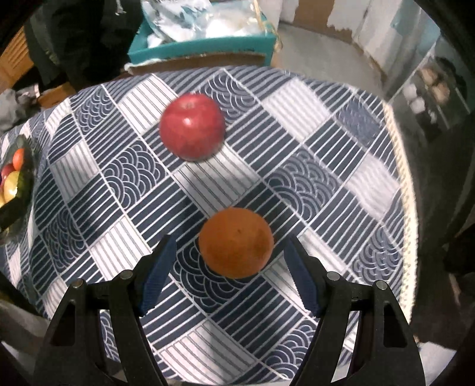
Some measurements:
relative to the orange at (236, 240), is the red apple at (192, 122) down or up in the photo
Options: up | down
up
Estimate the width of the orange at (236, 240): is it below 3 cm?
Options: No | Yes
No
